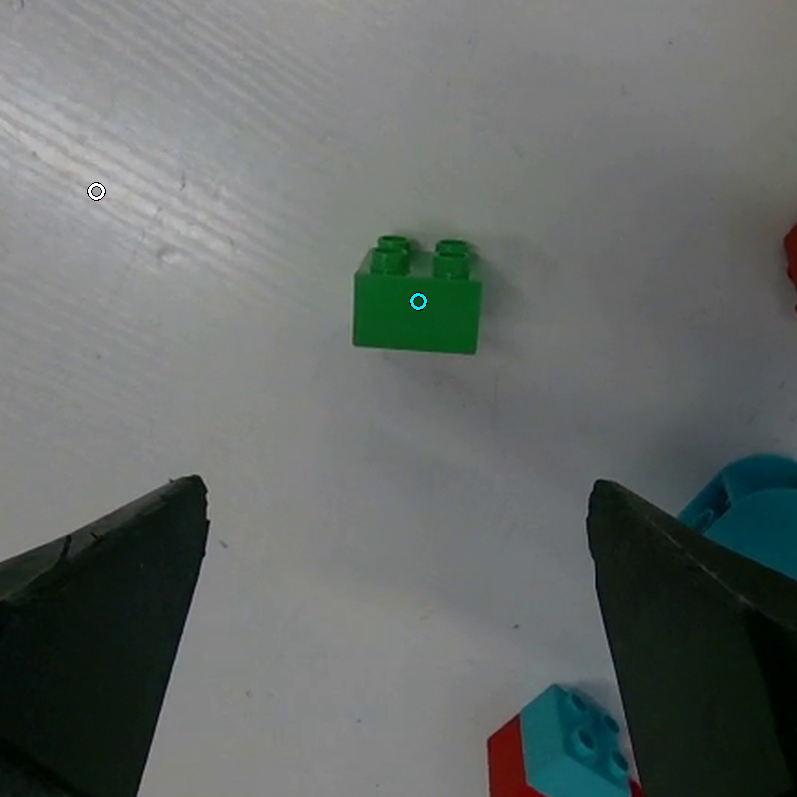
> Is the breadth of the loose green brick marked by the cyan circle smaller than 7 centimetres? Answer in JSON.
{"result": true}
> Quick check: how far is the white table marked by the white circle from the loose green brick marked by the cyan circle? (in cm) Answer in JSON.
{"result_cm": 10.0}
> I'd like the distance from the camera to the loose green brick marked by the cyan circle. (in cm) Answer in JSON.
{"result_cm": 17.8}
